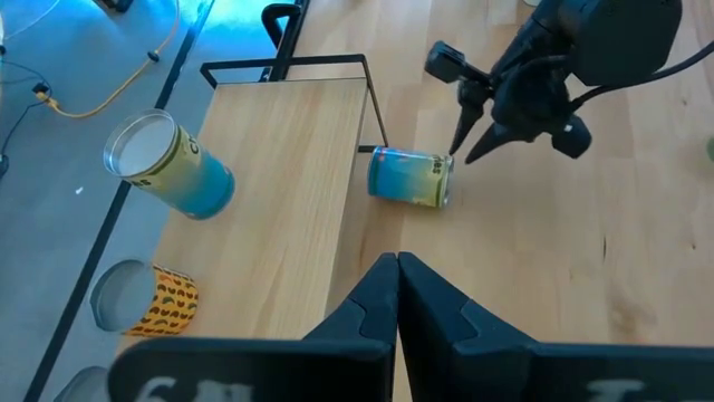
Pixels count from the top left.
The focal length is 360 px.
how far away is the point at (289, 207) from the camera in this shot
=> 362 mm
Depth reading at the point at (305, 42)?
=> 671 mm
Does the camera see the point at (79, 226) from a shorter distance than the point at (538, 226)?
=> no
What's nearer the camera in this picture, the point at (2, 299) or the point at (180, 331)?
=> the point at (180, 331)
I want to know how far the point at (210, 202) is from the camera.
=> 363 mm
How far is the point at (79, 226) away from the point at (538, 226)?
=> 2086 mm
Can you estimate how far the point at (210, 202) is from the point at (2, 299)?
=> 2073 mm
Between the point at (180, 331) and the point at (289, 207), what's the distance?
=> 152 mm
